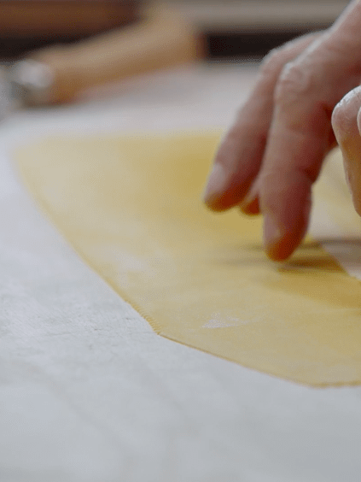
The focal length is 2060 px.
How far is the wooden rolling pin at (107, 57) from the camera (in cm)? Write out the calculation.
Opposite edges: (18, 90), (199, 30)
Physical size ≈ 22.2 cm
Apparent size = √((199 - 18)² + (90 - 30)²) = 191 px
Depth = focal length · physical size / apparent size = 2060 · 22.2 / 191 = 239.4 cm
